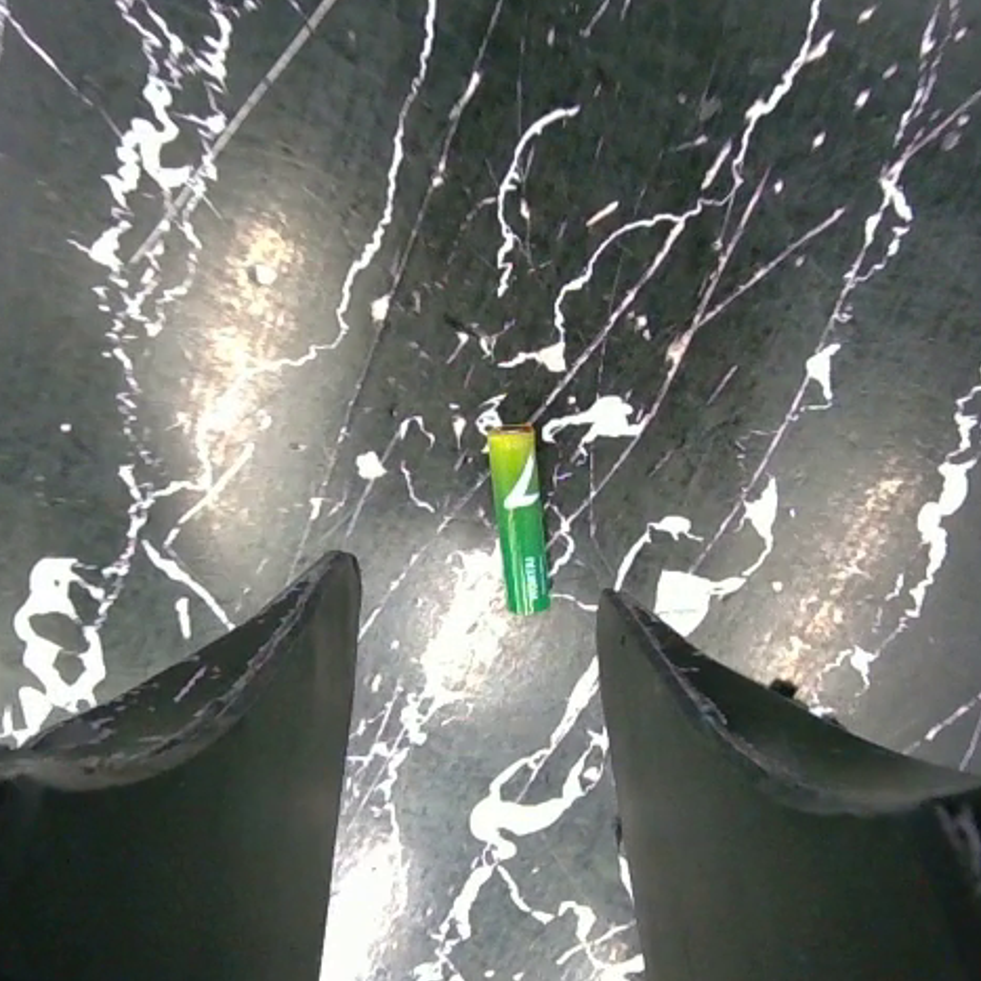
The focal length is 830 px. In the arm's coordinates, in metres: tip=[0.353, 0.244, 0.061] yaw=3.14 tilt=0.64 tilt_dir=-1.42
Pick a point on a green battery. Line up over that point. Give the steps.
Green battery: pixel (519, 509)
Going straight down, the gripper lands at: (495, 552)
Error right in the image ~ 0.006 m
Error up in the image ~ 0.010 m
Image right, in the arm's axes = (cos(yaw), sin(yaw)) = (cos(3.14), sin(3.14)) = (-1.000, 0.002)
Image up, in the arm's axes = (-sin(yaw), cos(yaw)) = (-0.002, -1.000)
Move = error right * image right + error up * image up = 0.006 * (-1.000, 0.002) + 0.010 * (-0.002, -1.000) = (-0.006, -0.010) m
Target = tip + move = (0.353, 0.244) + (-0.006, -0.010) = (0.347, 0.234) m
Distance to move = sqrt((-0.006)**2 + (-0.010)**2) = 0.012 m
Lined up already (within 0.02 m)? 0.012 < 0.02, so yes
